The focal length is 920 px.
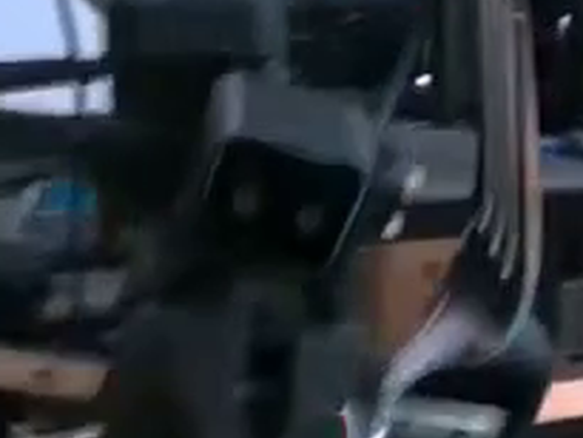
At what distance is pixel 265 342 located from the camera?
0.253 meters

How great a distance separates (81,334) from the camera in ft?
0.826

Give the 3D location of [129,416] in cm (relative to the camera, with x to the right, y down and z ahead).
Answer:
(-4.2, 5.3, 25.4)

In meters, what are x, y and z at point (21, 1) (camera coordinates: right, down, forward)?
(-0.744, -0.613, 2.881)

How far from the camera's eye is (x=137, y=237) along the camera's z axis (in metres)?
0.256

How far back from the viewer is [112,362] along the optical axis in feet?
0.832

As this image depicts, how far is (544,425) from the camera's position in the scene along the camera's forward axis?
664mm

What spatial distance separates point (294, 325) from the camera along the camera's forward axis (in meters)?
0.254

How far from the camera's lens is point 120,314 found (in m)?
0.253

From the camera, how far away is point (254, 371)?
25.2 cm

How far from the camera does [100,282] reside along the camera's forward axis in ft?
0.829

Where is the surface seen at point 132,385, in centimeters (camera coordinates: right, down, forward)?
(-4.0, 4.4, 25.3)
